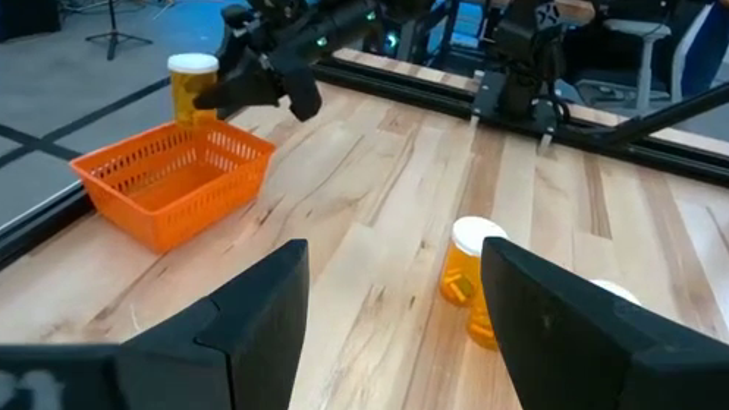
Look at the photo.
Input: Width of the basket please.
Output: Maybe 15.4 cm.
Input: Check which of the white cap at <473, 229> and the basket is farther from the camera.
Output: The basket is deeper.
